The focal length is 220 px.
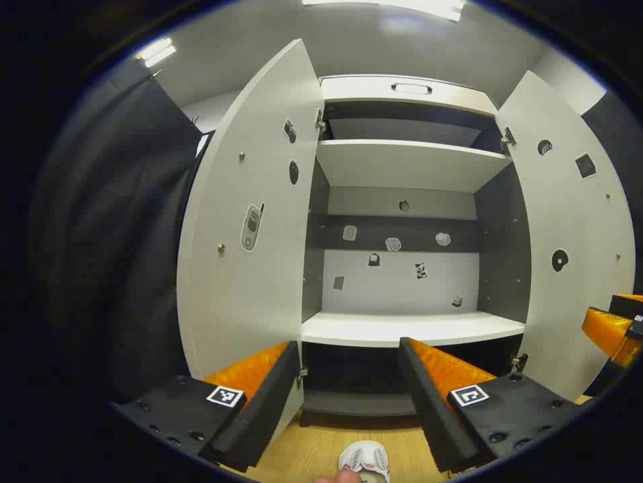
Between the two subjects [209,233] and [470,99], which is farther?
[470,99]

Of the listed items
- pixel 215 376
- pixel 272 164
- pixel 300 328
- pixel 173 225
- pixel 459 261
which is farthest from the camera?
pixel 173 225

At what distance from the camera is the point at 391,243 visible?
0.62 metres

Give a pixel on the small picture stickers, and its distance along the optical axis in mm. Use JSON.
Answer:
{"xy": [250, 227], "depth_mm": 214}

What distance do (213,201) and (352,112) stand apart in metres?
0.54

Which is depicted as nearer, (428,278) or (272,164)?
(272,164)

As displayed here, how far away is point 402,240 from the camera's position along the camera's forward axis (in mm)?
613

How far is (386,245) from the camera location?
62.2 centimetres

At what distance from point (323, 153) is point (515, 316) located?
652mm

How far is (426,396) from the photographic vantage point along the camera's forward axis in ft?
0.22

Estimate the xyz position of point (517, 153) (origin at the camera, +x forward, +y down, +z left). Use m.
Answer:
(0.281, -0.230, -0.420)

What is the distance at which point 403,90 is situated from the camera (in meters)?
0.41

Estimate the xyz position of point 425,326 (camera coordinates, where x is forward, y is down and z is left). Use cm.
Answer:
(40.4, 21.8, -22.8)

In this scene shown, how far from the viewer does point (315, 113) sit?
39.8 cm

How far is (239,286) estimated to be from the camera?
0.632 feet

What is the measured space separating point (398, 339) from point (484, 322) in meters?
0.24

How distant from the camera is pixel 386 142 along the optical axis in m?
0.42

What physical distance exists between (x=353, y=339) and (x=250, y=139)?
371 mm
